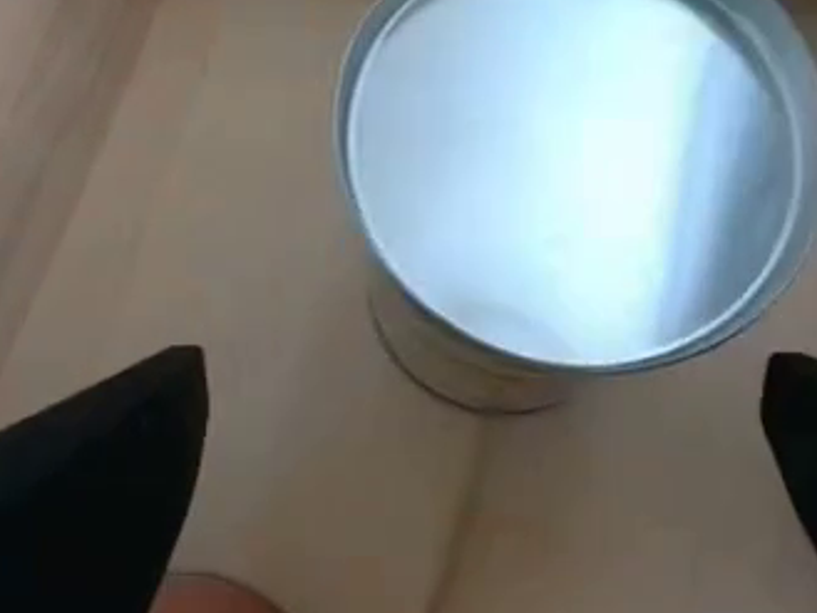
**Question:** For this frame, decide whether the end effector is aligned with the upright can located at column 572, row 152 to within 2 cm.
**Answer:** Nope.

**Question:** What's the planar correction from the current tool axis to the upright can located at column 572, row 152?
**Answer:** 1.0 cm right and 3.1 cm up.

